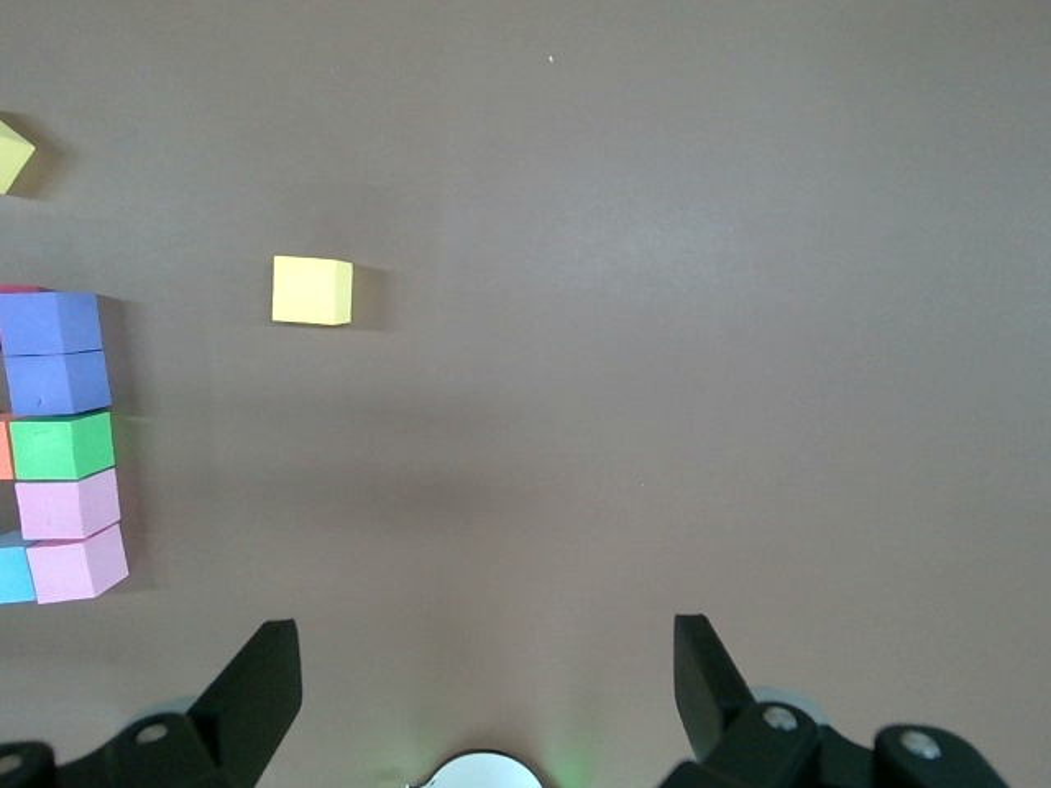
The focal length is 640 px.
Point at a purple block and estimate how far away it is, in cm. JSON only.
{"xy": [56, 509], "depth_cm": 63.9}
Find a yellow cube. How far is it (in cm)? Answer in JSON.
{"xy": [312, 288], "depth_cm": 60.8}
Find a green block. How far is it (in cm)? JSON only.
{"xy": [63, 447], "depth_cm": 63.0}
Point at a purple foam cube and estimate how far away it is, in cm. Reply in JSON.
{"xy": [86, 567], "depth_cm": 64.7}
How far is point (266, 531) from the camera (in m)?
0.706
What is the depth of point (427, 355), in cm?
67.8
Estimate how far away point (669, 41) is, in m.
0.633
